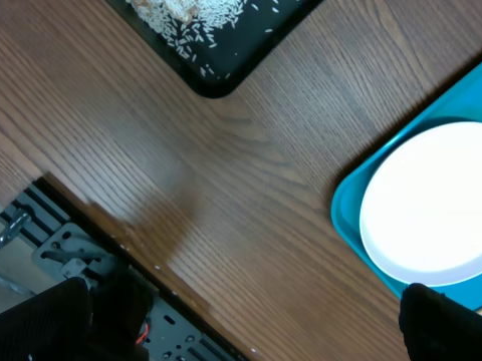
Along the gripper's pointing direction, the black tray at [244, 41] lies ahead of the fingertips by 25.2 centimeters.
